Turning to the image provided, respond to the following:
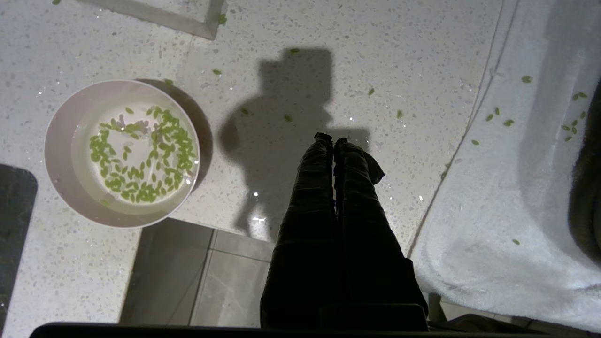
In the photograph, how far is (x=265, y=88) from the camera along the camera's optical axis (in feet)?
1.03

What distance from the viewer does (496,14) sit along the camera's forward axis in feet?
1.07

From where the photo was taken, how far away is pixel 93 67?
294 millimetres

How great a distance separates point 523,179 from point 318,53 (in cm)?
26.3

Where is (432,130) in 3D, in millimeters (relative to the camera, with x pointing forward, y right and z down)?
(335, 141, -48)

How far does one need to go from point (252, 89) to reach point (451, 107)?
21.8 cm

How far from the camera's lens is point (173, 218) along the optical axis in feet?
1.01

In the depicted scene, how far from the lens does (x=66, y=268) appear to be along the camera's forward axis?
0.30 metres

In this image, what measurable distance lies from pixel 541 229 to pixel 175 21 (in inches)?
17.33

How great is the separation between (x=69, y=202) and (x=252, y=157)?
0.16 m

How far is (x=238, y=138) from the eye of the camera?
312 mm

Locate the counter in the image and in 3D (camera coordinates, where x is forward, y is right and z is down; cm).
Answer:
(399, 47), at (32.6, 10.3, -13.7)

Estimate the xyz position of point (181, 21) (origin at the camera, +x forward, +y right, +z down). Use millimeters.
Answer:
(277, -115, -142)

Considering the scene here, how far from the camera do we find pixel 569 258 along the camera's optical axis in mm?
340

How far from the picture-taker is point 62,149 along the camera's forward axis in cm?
26.0

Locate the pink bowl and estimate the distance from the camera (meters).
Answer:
[63,155], 0.261 meters
